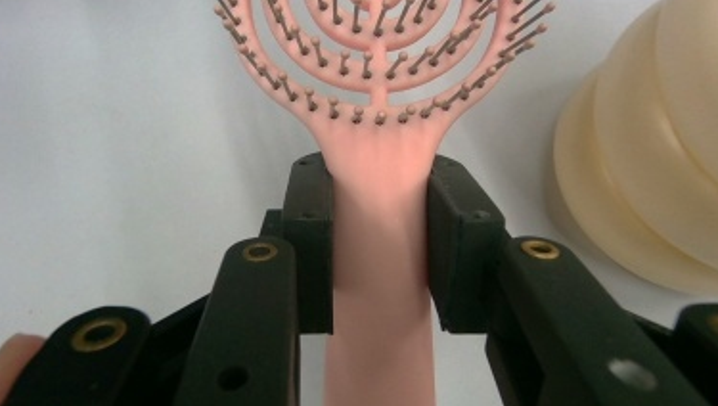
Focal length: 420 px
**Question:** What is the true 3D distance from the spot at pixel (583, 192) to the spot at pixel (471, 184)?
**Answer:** roughly 0.087 metres

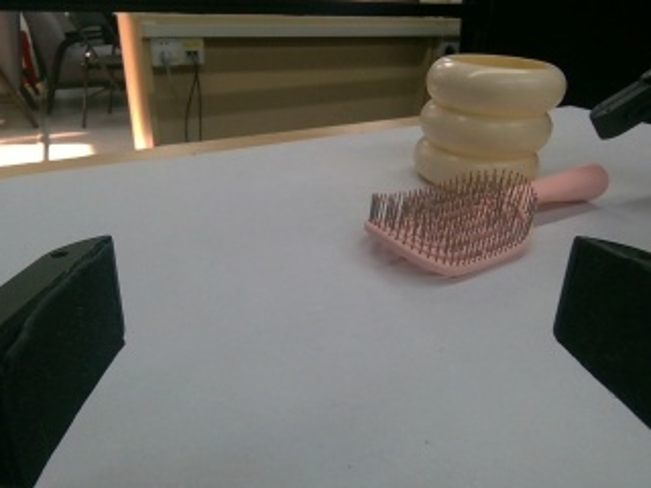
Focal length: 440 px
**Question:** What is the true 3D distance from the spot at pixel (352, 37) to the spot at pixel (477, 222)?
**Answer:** roughly 1.596 metres

